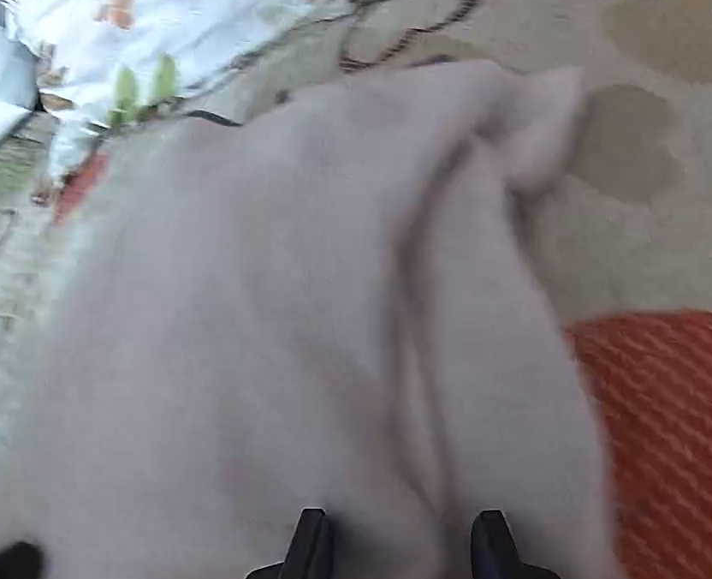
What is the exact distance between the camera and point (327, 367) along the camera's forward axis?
13.0cm

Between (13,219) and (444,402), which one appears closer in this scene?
(444,402)

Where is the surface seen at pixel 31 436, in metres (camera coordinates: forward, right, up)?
(0.181, -0.135, -0.053)

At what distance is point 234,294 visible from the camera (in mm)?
154

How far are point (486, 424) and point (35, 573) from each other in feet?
0.543

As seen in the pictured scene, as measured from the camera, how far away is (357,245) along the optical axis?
0.462ft

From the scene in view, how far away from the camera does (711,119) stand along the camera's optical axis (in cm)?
17.2

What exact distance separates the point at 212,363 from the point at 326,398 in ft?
0.130

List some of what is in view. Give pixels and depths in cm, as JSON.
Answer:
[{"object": "garment", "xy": [254, 329], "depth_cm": 14.4}]

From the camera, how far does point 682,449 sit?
0.369 ft

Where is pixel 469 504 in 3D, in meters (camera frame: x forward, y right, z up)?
(0.110, 0.025, -0.048)

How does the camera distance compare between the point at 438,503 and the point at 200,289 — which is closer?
the point at 438,503

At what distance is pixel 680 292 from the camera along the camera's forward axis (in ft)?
0.460

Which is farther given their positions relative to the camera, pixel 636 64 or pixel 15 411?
pixel 15 411

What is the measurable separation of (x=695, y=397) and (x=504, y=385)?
57 mm

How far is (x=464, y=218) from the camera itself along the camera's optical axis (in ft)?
0.457

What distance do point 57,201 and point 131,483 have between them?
452 mm

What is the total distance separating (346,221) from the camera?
0.147 metres
